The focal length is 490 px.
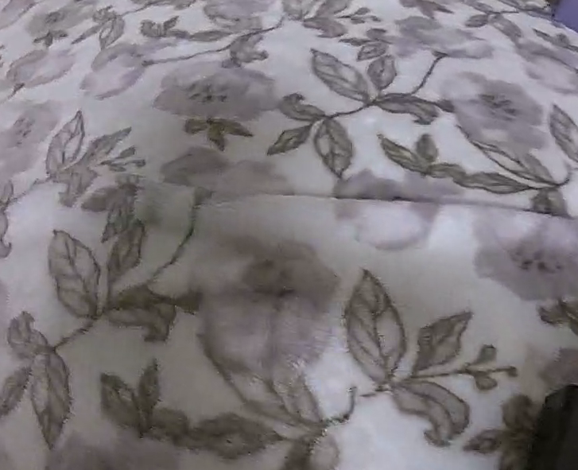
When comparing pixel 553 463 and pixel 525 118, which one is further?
pixel 525 118

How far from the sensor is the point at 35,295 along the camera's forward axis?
21.5cm

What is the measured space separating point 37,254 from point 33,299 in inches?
0.98

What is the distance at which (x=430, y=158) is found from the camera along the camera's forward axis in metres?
0.250

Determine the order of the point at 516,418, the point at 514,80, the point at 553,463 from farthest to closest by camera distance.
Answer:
the point at 514,80 > the point at 516,418 > the point at 553,463

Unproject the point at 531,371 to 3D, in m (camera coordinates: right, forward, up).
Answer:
(0.104, 0.185, -0.056)

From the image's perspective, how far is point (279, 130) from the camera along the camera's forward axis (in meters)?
0.263

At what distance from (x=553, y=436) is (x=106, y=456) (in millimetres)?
175

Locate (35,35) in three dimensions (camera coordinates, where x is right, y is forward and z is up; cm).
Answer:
(-21.7, 35.2, 18.0)

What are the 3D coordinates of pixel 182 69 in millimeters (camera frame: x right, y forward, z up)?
(-70, 299, 109)

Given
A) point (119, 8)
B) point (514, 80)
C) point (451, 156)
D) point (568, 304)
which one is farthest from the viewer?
point (119, 8)

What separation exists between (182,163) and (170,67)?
90 millimetres

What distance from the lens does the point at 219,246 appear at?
221 mm

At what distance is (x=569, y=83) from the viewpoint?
294 mm

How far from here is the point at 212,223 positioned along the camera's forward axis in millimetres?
225

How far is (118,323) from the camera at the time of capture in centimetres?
20.4

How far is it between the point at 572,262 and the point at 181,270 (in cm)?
18.8

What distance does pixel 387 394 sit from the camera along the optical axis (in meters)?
0.183

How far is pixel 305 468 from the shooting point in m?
0.168

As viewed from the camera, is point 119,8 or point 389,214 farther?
point 119,8

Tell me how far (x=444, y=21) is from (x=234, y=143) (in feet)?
0.626

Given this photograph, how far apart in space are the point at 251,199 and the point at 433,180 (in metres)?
0.092

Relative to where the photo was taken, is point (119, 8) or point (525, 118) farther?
point (119, 8)
